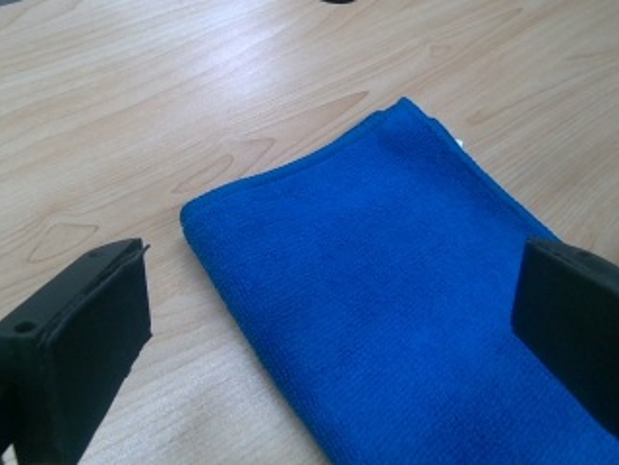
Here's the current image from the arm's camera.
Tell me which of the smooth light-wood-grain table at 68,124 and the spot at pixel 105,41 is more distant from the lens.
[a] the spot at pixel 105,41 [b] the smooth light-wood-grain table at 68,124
a

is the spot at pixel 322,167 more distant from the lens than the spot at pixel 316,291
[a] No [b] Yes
b

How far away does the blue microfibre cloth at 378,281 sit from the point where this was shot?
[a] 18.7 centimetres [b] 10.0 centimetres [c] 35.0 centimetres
a

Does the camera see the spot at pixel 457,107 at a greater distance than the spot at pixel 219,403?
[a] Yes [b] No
a

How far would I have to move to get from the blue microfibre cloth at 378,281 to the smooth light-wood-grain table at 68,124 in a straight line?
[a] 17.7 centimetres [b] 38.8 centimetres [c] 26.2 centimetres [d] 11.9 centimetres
a

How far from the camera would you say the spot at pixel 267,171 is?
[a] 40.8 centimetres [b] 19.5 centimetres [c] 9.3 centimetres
b

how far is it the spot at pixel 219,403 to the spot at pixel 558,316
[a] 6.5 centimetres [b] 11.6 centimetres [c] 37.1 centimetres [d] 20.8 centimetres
b

